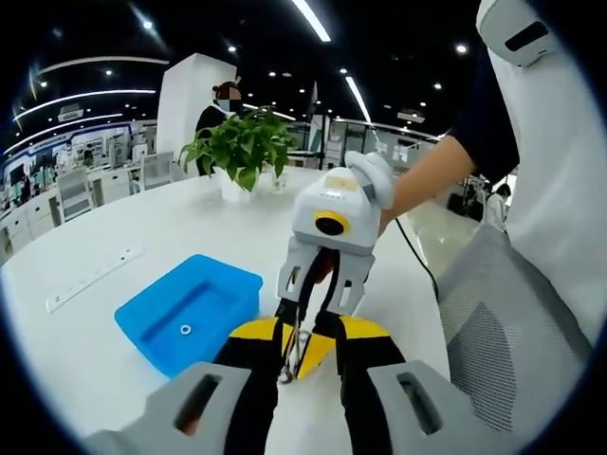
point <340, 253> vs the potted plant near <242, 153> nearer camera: point <340, 253>
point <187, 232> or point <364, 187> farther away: point <187, 232>
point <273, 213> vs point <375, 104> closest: point <273, 213>
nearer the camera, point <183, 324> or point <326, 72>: point <183, 324>
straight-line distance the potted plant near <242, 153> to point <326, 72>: 407.0 centimeters
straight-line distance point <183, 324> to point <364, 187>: 26.3 centimeters
